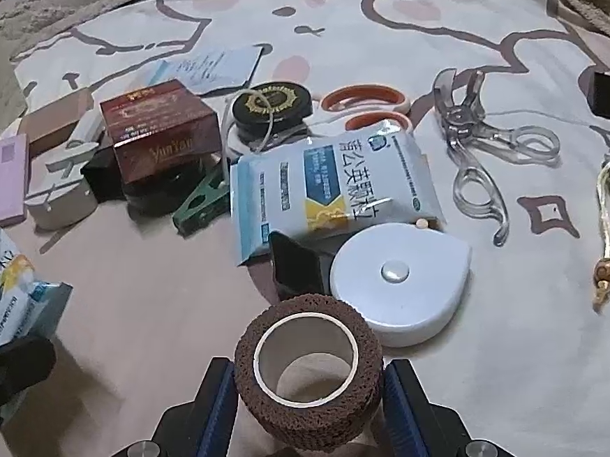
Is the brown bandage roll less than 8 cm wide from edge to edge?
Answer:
yep
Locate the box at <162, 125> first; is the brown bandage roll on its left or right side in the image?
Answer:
right
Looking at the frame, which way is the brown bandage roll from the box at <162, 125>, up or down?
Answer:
down
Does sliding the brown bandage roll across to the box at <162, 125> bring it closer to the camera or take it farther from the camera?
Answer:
farther
